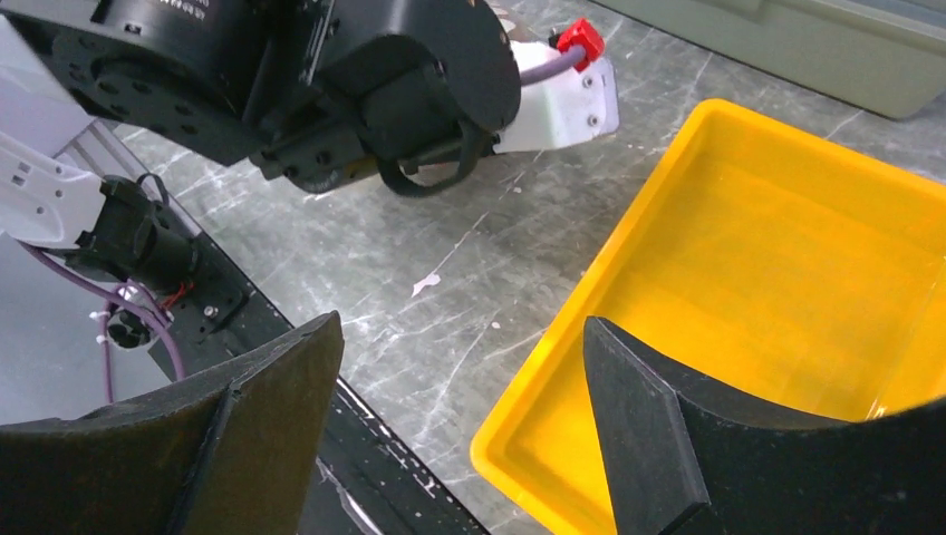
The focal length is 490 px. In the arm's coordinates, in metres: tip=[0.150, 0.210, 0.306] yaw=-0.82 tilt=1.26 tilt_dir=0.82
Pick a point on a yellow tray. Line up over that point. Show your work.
Yellow tray: pixel (781, 280)
Spot straight below the gripper: (551, 412)
Gap right in the picture ≈ 0.203 m
Gap up in the picture ≈ 0.106 m
Picture right, in the arm's axes = (cos(yaw), sin(yaw)) = (cos(-0.82), sin(-0.82)) = (0.682, -0.731)
Picture up, in the arm's axes = (-sin(yaw), cos(yaw)) = (0.731, 0.682)
Move = gap right * picture right + gap up * picture up = 0.203 * (0.682, -0.731) + 0.106 * (0.731, 0.682) = (0.216, -0.076) m
Goal = tip + move = (0.150, 0.210) + (0.216, -0.076) = (0.366, 0.134) m
Length of the move = sqrt(0.216^2 + (-0.076)^2) = 0.229 m
Lined up before moving (within 0.02 m)? 0.229 >= 0.02, so no
